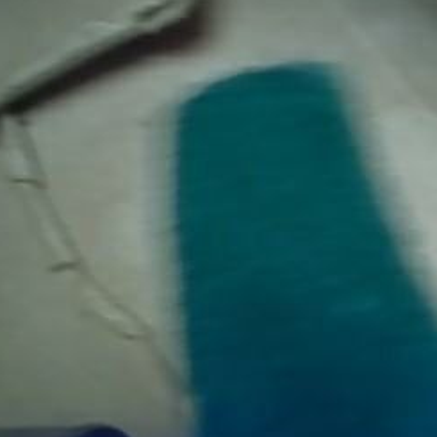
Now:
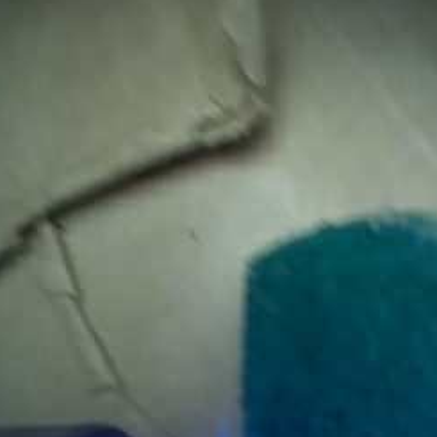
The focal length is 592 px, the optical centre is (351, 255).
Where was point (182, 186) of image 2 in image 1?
[132, 79]
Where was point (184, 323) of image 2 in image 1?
[135, 206]
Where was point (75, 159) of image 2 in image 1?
[33, 57]
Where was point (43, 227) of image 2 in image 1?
[4, 119]
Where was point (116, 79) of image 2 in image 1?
out of view
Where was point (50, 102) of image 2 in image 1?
[11, 7]
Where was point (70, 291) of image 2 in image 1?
[31, 177]
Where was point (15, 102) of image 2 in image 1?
out of view
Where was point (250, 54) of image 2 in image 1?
out of view
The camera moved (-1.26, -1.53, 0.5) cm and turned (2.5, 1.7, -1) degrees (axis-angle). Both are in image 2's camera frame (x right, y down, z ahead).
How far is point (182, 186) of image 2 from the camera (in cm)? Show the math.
Same point in image 1: (132, 79)
Lens distortion: small
Corrected for the turn = (132, 79) rotated by (-2.5, -1.7, 1) degrees = (117, 101)
Shift in y = 101 - 186 = -85 px
Pixels from centre = 101 - 255 = -154 px
Depth = (focal length * move down - pixels from centre * move ahead) / shift = (592 * (-1.53) - (-154) * 0.5) / (-85) = (-905.76 - (-77)) / (-85) = -828.76 / (-85) = 9.8 cm
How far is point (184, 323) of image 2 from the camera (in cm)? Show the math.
Same point in image 1: (135, 206)
Lens distortion: small
Corrected for the turn = (135, 206) rotated by (-2.5, -1.7, 1) degrees = (116, 228)
Shift in y = 228 - 323 = -95 px
Pixels from centre = 228 - 255 = -27 px
Depth = (focal length * move down - pixels from centre * move ahead) / shift = (592 * (-1.53) - (-27) * 0.5) / (-95) = (-905.76 - (-13.5)) / (-95) = -892.26 / (-95) = 9.4 cm
